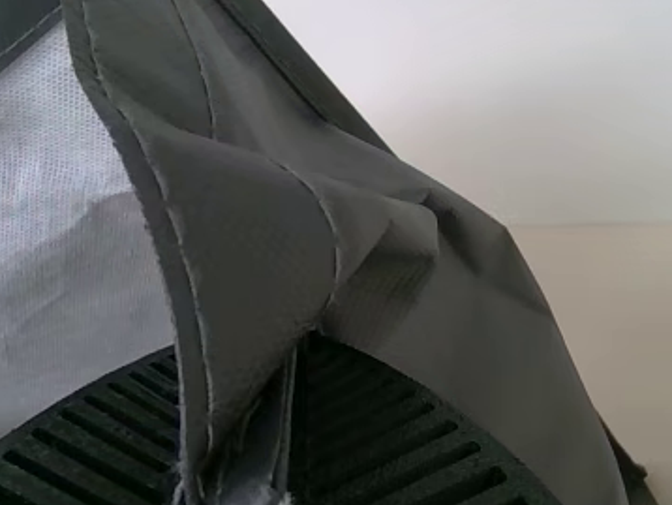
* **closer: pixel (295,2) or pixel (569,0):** pixel (569,0)
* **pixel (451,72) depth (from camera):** 0.460 m
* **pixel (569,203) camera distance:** 0.520 m
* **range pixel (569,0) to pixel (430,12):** 0.078 m
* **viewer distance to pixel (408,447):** 0.091 m
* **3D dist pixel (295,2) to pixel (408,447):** 0.416 m
